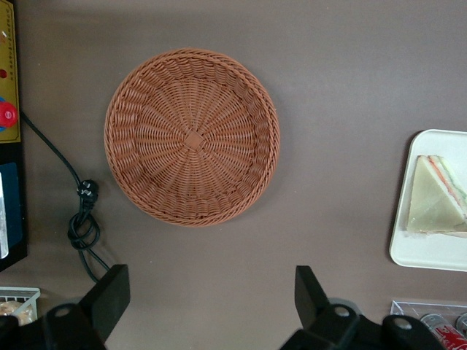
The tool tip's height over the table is 14.6 inches.
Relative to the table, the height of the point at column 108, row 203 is 0.0 inches.
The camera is 20.6 inches above the table.
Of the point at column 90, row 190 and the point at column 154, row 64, the point at column 90, row 190 is lower.
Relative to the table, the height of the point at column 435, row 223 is 2.1 inches.
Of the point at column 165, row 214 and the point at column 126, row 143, the point at column 126, row 143 is lower.
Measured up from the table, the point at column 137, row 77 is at 1.9 inches.
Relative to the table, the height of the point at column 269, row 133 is 2.0 inches.
